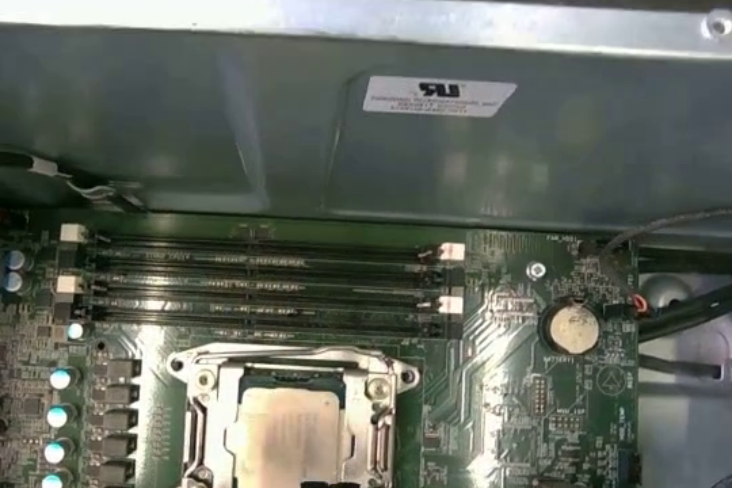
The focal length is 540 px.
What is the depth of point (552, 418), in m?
0.219
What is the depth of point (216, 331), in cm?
22.0
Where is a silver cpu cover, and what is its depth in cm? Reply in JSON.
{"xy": [281, 416], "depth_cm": 21.0}
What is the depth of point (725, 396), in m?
0.234
